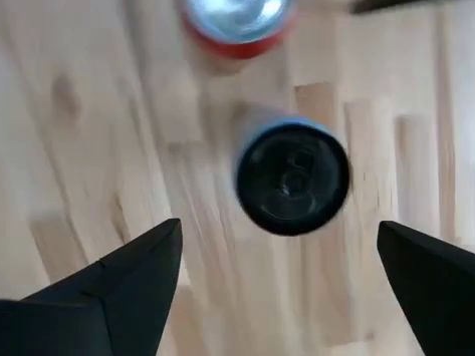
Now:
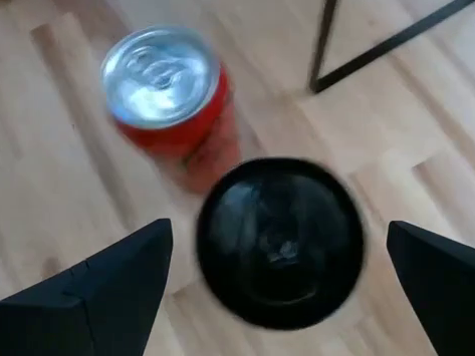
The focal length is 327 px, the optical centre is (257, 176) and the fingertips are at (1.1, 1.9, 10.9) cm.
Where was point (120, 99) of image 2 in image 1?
out of view
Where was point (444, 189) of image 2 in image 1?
[408, 146]
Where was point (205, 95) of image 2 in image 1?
[265, 30]
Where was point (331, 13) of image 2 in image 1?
out of view
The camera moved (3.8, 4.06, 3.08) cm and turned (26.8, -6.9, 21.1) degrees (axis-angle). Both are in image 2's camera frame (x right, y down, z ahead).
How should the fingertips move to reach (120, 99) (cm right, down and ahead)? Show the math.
Match in image 1: out of view, so can't triangulate
Estimated depth ≈ 14.8 cm
Right of the camera = (x - centre x) × depth / focal length = (120 - 257) × 14.8 / 327 = -6.2 cm
Down from the camera = (y - centre y) × depth / focal length = (99 - 176) × 14.8 / 327 = -3.5 cm
Offset = (right, down, depth) - fingertips = (-6.2, -3.5, 14.8) - (1.1, 1.9, 10.9) = (-7.3, -5.4, 3.9) cm
Would the fingertips close on that exact spot? no
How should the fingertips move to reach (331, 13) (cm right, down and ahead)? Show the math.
Match in image 1: out of view, so can't triangulate
Estimated depth ≈ 18.9 cm
Right of the camera = (x - centre x) × depth / focal length = (331 - 257) × 18.9 / 327 = 4.3 cm
Down from the camera = (y - centre y) × depth / focal length = (13 - 176) × 18.9 / 327 = -9.4 cm
Offset = (right, down, depth) - fingertips = (4.3, -9.4, 18.9) - (1.1, 1.9, 10.9) = (3.2, -11.3, 8.0) cm
Would the fingertips close on that exact spot? no
